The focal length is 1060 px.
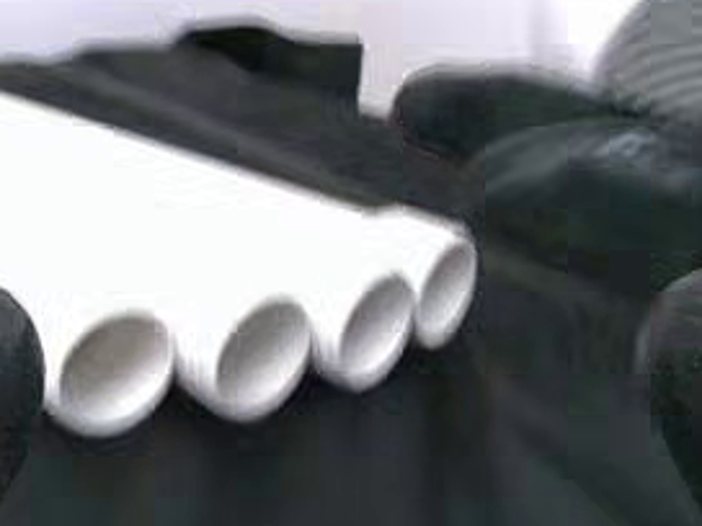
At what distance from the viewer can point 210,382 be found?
0.342 meters

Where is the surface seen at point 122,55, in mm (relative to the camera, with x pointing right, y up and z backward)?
(-171, 156, -776)

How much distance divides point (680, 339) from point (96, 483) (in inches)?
9.36

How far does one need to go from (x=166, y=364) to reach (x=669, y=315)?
25.8 cm

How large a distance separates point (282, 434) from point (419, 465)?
45mm

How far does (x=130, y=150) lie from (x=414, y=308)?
18.9 centimetres

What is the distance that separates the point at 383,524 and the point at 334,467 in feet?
0.101

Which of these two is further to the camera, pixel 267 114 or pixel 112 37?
pixel 112 37

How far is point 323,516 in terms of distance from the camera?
304 millimetres

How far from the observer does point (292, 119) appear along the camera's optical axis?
0.663 meters

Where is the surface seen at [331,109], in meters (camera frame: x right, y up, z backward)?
(-0.013, 0.100, -0.684)

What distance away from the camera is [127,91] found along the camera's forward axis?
69.8cm

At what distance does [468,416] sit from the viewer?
0.363 metres

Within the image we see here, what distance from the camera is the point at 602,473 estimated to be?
339 mm

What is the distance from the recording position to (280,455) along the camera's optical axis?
33.1cm

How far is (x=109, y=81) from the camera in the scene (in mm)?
713

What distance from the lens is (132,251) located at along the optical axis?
15.20 inches

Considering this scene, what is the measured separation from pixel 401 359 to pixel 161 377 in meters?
0.098

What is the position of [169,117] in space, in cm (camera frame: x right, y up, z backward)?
(-11.4, 9.1, -65.2)
